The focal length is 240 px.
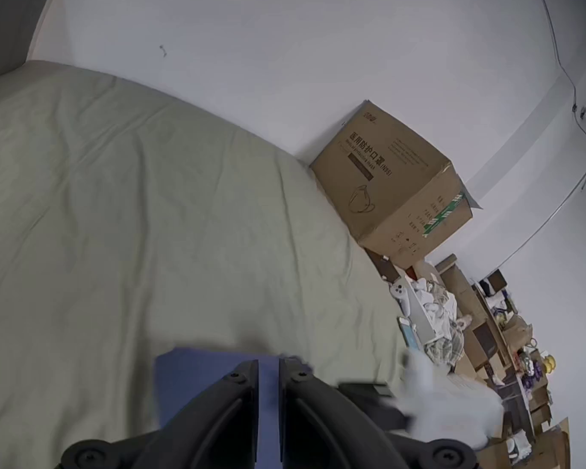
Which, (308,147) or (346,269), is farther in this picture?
(308,147)

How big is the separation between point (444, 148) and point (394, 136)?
0.895 metres

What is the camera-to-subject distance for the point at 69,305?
0.587 ft

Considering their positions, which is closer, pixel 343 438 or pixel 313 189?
pixel 343 438

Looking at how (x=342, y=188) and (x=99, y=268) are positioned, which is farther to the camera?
(x=342, y=188)

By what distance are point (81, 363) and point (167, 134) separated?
593mm

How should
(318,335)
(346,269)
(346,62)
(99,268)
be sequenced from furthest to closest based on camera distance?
(346,62)
(346,269)
(318,335)
(99,268)

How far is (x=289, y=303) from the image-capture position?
1.418 ft

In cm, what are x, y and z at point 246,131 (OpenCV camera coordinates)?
(-20.1, -47.5, 104.6)

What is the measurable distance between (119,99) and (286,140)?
803 millimetres

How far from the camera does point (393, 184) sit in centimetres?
91.7

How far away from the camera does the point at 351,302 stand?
596 mm

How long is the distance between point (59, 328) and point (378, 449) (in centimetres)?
28.7

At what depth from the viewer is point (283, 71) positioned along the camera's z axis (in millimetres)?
926

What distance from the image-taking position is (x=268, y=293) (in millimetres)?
413

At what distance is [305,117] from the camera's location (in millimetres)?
1130

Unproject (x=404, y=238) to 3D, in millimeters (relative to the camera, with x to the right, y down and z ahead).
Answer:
(504, 10, 1029)

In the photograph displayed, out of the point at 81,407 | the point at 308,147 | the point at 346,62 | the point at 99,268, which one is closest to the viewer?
the point at 81,407

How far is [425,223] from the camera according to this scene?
3.242ft

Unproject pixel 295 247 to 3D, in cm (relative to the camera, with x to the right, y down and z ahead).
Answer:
(0.6, 3.1, 58.7)

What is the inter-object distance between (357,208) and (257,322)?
78.4 centimetres

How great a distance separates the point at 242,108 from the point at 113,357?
1075 mm

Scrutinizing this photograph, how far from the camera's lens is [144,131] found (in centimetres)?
50.7
